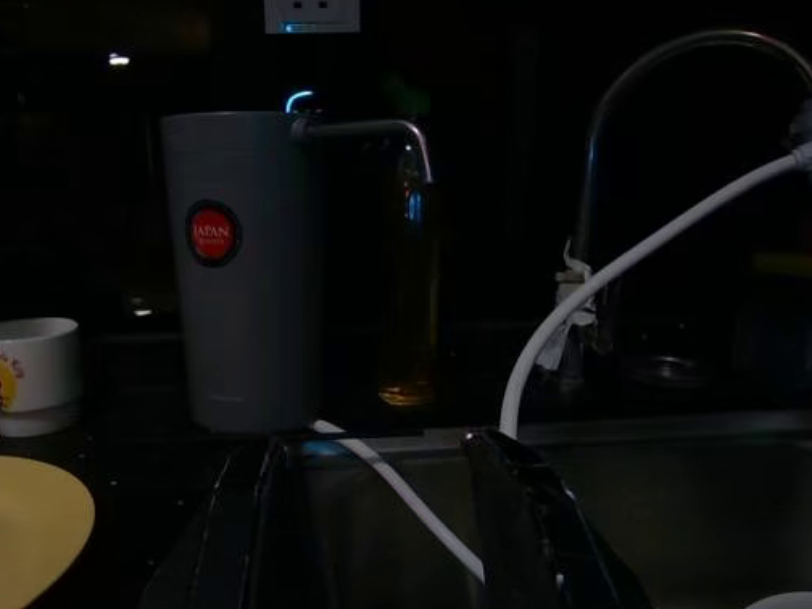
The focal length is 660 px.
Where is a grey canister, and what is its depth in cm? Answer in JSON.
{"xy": [239, 176], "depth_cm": 45.8}
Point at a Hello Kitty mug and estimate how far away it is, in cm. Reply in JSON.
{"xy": [24, 361], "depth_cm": 50.0}
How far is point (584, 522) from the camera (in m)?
0.080
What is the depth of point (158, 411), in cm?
58.2
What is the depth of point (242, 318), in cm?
49.2
